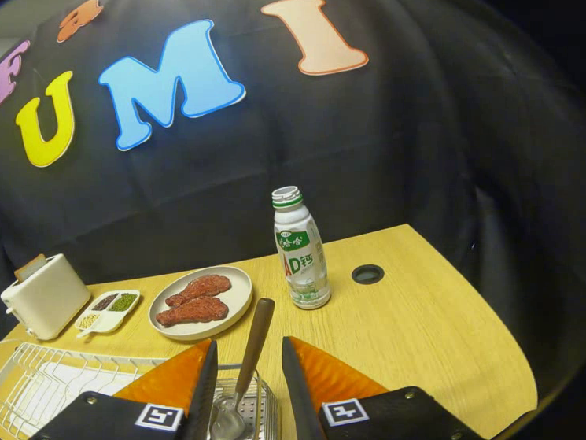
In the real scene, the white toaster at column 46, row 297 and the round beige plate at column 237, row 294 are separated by 48 centimeters, point to point.
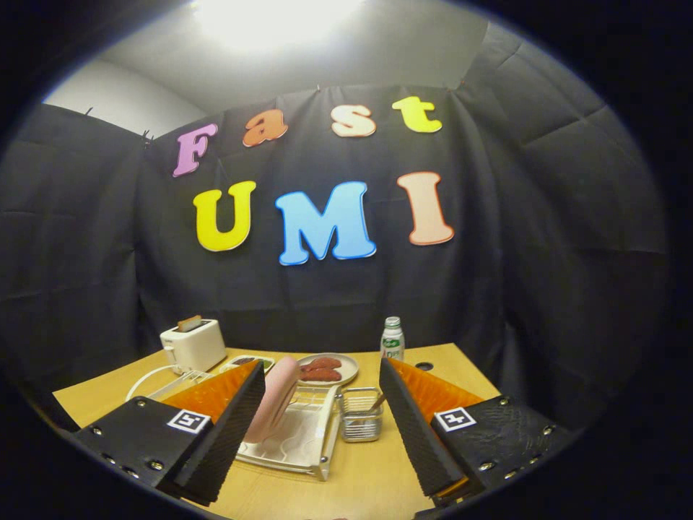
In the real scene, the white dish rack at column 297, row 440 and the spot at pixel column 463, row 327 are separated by 70 centimeters, point to point.
